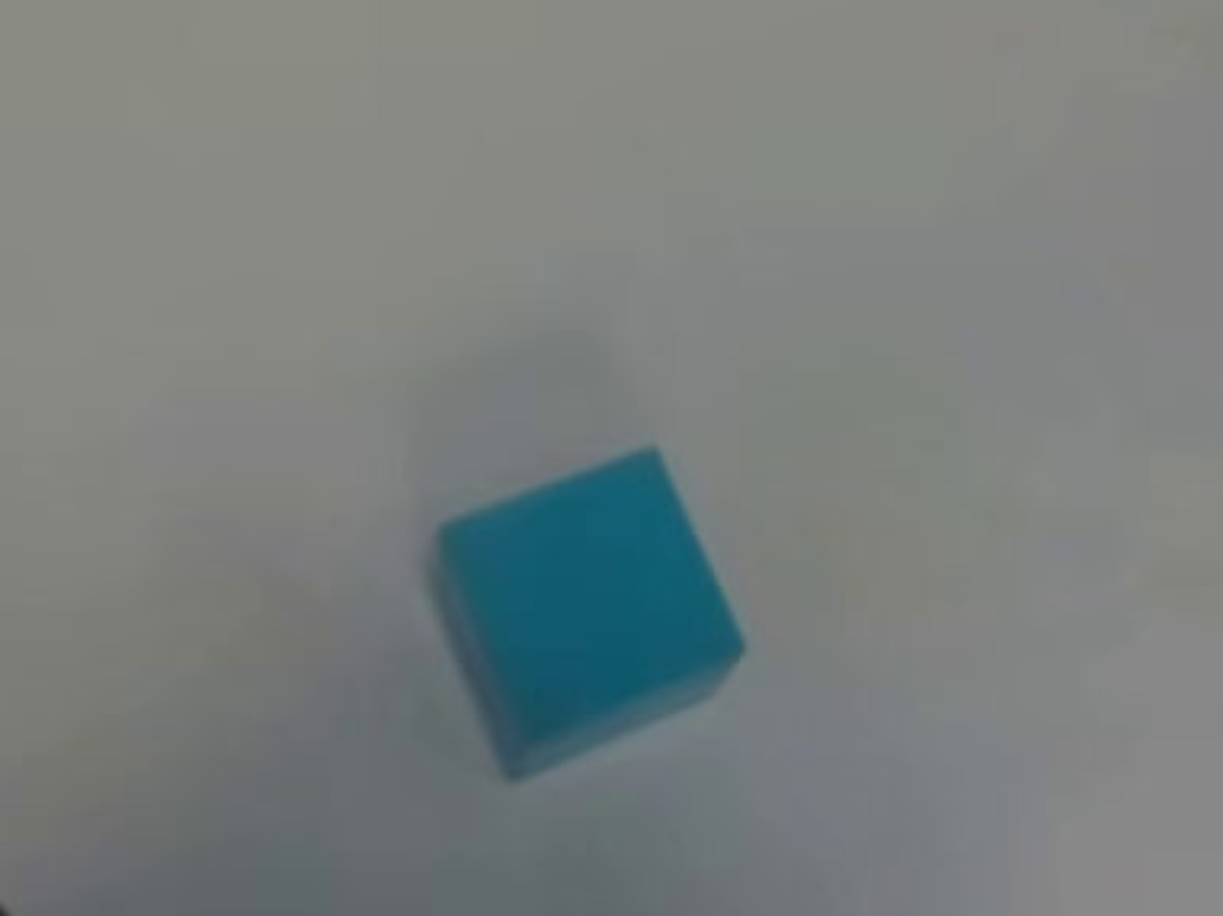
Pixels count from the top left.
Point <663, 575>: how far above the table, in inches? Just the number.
1.6
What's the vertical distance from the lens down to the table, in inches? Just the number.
13.4
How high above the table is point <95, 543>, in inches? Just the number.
0.0
